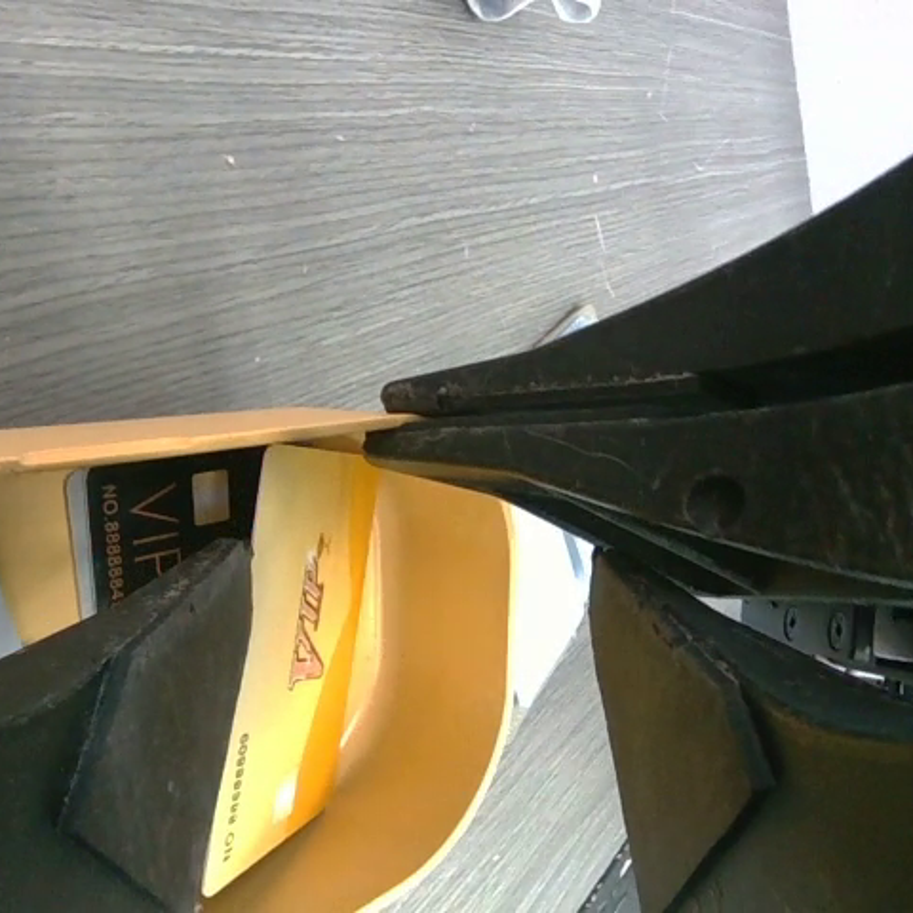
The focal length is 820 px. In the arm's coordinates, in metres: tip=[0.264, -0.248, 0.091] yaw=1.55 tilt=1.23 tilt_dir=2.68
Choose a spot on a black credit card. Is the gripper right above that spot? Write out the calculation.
Black credit card: at (155, 508)
Where the gripper would land: (417, 560)
Offset right in the picture ~ -0.027 m
Offset up in the picture ~ 0.010 m
Picture right, in the arm's axes = (cos(yaw), sin(yaw)) = (cos(1.55), sin(1.55)) = (0.021, 1.000)
Picture up, in the arm's axes = (-sin(yaw), cos(yaw)) = (-1.000, 0.021)
Move = offset right * picture right + offset up * picture up = -0.027 * (0.021, 1.000) + 0.010 * (-1.000, 0.021) = (-0.011, -0.027) m
New position = tip + move = (0.264, -0.248) + (-0.011, -0.027) = (0.253, -0.275) m
Distance to move = sqrt((-0.011)**2 + (-0.027)**2) = 0.029 m
Lined up (within 0.02 m)? 0.029 >= 0.02, so no
